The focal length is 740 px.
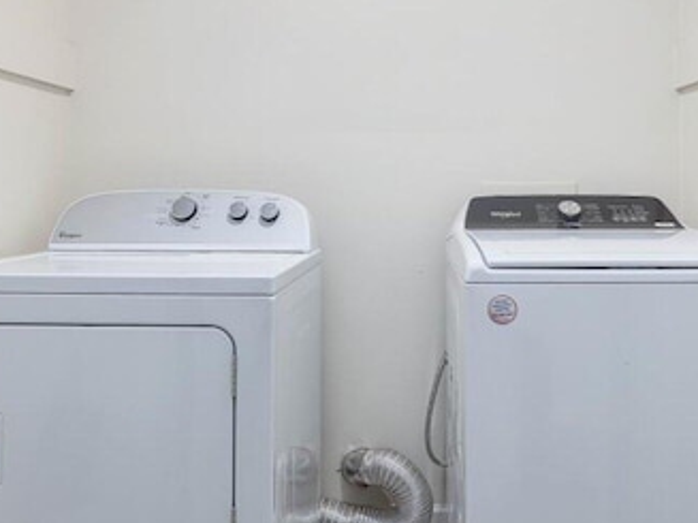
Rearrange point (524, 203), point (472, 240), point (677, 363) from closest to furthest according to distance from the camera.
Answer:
point (677, 363)
point (472, 240)
point (524, 203)

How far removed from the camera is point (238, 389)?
1295 mm

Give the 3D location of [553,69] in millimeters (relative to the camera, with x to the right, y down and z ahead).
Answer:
(590, -552, 2059)

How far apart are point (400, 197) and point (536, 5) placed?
0.68m

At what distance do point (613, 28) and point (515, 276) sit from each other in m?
1.13

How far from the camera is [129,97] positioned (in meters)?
2.15

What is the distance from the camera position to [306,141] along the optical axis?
2112 mm

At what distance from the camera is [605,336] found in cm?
128

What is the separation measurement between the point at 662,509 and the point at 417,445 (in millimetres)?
933

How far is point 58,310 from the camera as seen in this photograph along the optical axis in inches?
51.7

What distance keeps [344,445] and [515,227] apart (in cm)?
82

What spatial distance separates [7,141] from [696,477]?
167 cm

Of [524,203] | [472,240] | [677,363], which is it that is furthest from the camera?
[524,203]

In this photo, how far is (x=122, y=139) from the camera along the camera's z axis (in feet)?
7.07

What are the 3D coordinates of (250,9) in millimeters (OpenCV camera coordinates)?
(-278, -723, 2102)

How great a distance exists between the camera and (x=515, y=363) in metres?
1.29

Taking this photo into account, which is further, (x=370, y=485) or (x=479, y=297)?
(x=370, y=485)

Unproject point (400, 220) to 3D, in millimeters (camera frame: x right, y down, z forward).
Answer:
(150, -118, 2113)

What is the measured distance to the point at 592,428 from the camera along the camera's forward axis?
1.29 m

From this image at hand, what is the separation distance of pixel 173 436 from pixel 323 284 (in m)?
0.85

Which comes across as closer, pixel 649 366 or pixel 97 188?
pixel 649 366

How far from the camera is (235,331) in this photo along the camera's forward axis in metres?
1.29
